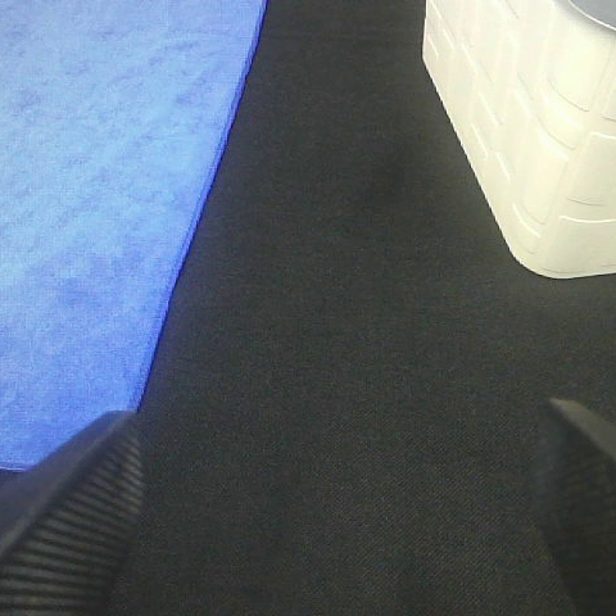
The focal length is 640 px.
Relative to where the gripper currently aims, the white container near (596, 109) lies 135 millimeters to the right and 39 millimeters up.
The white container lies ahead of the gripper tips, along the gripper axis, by 227 millimeters.
